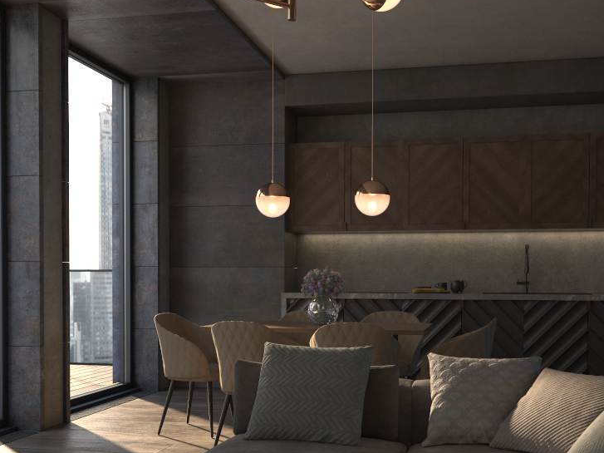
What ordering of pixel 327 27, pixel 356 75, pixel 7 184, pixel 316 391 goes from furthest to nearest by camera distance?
1. pixel 356 75
2. pixel 327 27
3. pixel 7 184
4. pixel 316 391

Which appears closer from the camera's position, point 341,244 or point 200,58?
point 200,58

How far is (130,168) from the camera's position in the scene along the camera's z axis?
7162mm

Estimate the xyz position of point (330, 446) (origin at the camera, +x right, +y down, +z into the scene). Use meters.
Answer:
(0.12, 0.91, 2.98)

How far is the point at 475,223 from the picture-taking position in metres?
6.85

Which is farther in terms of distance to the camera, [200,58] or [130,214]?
[130,214]

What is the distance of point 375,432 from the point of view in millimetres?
3239

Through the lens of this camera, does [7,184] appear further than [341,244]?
No

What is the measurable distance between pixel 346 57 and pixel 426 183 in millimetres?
1370

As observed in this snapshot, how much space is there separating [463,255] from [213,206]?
2518mm

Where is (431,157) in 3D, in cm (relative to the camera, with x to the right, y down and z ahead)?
(123, -65, 700)

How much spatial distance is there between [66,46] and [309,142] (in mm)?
2723

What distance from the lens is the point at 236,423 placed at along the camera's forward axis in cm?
341

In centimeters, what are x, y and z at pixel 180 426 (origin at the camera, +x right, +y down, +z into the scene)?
(-89, 146, 530)

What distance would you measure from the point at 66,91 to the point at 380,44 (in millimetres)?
2548

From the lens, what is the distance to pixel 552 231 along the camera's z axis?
7.01m

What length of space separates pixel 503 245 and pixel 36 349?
4.34m

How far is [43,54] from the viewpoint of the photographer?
5.45 meters

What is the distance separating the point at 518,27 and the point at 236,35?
222 centimetres

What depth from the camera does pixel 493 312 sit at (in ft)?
21.5

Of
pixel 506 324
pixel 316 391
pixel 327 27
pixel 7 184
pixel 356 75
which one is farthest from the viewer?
pixel 356 75

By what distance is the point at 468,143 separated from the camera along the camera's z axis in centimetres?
692

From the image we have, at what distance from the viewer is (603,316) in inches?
249
